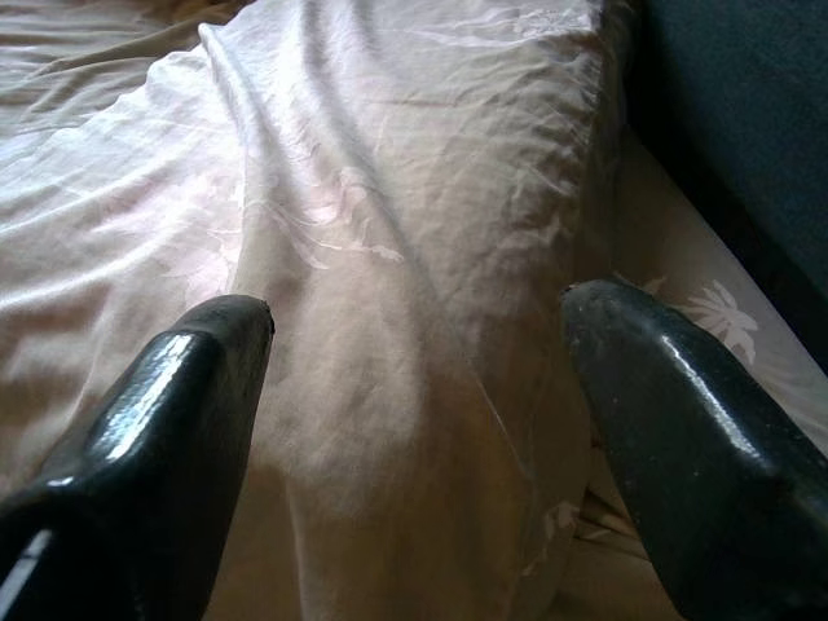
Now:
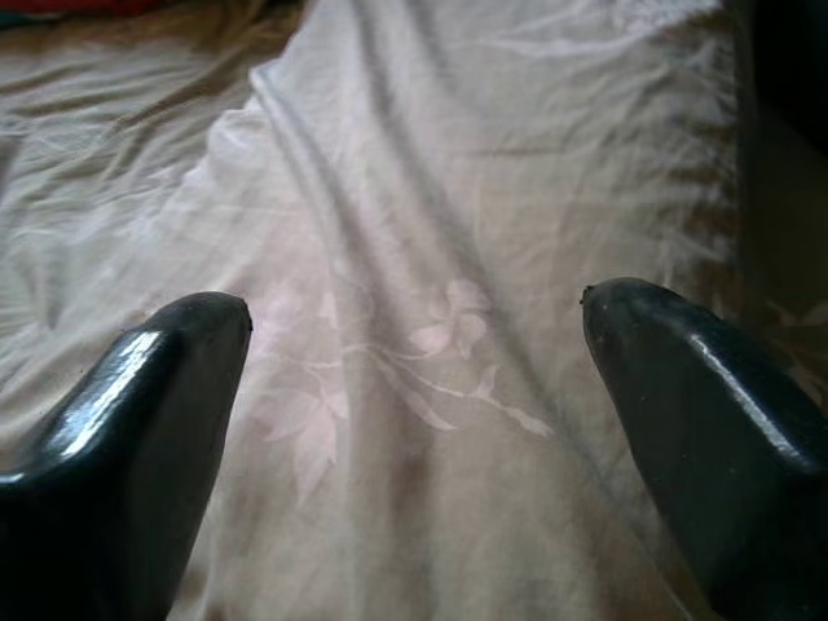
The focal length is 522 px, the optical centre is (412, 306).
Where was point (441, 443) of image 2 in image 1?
[316, 276]
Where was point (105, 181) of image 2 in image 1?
[32, 113]
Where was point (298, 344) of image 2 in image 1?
[206, 214]
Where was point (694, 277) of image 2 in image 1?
[539, 197]
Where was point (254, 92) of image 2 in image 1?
[199, 42]
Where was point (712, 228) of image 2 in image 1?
[561, 173]
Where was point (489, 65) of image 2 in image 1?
[410, 45]
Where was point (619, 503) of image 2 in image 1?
[447, 318]
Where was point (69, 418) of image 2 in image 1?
on the gripper
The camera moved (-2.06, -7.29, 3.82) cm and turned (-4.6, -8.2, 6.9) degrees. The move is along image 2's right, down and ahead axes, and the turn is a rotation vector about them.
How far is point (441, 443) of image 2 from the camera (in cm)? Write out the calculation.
Same point in image 1: (316, 276)
Lens distortion: small
Without the rotation = (316, 276) rotated by (4.6, 8.2, -6.9) degrees = (386, 242)
Parallax in y = 242 − 443 = -201 px
Pixels from centre = 242 − 306 = -64 px
Depth = (focal length × move down − pixels from centre × move ahead) / parallax = (522 × (-7.29) − (-64) × 3.82) / (-201) = (-3805.38 − (-244.48)) / (-201) = -3560.9 / (-201) = 17.7 cm
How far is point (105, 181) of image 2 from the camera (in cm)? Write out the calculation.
Same point in image 1: (32, 113)
Lens distortion: small
Without the rotation = (32, 113) rotated by (4.6, 8.2, -6.9) degrees = (107, 124)
Parallax in y = 124 − 181 = -57 px
Pixels from centre = 124 − 306 = -182 px
Depth = (focal length × move down − pixels from centre × move ahead) / parallax = (522 × (-7.29) − (-182) × 3.82) / (-57) = (-3805.38 − (-695.24)) / (-57) = -3110.14 / (-57) = 54.6 cm
